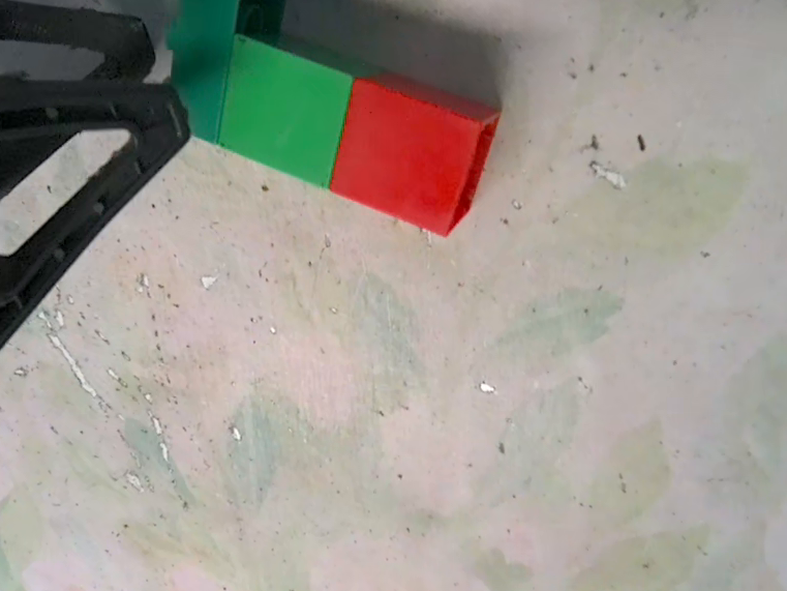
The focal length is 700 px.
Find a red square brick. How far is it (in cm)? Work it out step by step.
Pixel: (415, 130)
Edge pixels: (344, 128), (480, 175)
Apparent size = √((480 - 344)² + (175 - 128)²) = 144 px
True size ≈ 4.1 cm
Depth = focal length · true size / apparent size = 700 · 4.1 / 144 = 19.9 cm
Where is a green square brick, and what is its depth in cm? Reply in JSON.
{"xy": [284, 92], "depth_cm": 20.6}
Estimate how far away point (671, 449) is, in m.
0.236
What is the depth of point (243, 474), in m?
0.307
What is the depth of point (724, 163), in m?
0.201
